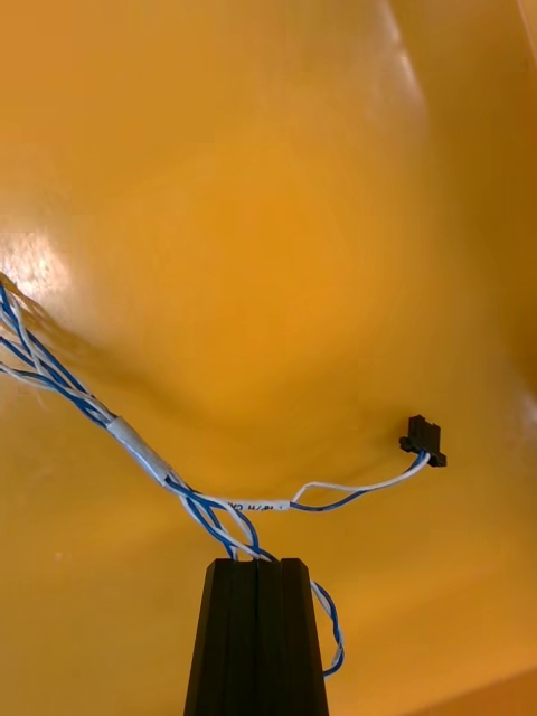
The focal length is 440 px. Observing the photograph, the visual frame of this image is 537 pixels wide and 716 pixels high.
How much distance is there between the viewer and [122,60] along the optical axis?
0.303 feet

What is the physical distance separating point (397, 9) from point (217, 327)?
7.8 cm

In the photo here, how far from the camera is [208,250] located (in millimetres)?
105

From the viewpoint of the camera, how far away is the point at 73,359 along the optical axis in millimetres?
114

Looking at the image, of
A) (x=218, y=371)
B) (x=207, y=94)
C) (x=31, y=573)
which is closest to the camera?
(x=207, y=94)

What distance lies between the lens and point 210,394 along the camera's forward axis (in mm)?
117

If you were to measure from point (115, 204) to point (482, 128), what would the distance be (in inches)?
3.31

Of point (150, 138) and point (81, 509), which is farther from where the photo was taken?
point (81, 509)

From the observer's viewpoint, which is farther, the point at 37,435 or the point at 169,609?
the point at 169,609

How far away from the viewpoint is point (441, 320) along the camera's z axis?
0.11 meters

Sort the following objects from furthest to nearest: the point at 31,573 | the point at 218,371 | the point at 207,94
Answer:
the point at 31,573, the point at 218,371, the point at 207,94

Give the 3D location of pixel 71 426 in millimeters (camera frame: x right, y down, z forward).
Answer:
(-51, 19, 120)

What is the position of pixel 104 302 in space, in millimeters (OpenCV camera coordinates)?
(-38, -14, 109)

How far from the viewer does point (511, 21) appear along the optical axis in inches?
3.55

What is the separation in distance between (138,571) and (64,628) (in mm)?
36

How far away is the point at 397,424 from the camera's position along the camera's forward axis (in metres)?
0.12

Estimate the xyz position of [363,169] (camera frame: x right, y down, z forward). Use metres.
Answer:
(0.023, -0.043, 0.099)

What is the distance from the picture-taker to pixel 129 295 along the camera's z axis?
0.11m

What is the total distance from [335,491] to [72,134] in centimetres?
11.2

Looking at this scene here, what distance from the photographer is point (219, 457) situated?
0.403 feet

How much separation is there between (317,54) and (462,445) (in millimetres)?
104

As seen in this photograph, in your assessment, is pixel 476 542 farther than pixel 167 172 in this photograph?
Yes

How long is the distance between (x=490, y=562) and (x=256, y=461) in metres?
0.08
